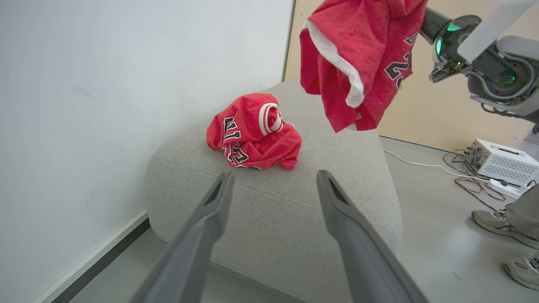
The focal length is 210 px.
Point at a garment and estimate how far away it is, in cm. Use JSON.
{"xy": [358, 34], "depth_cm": 21.4}
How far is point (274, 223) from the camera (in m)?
0.373
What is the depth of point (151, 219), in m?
0.492
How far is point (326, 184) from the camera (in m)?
0.095
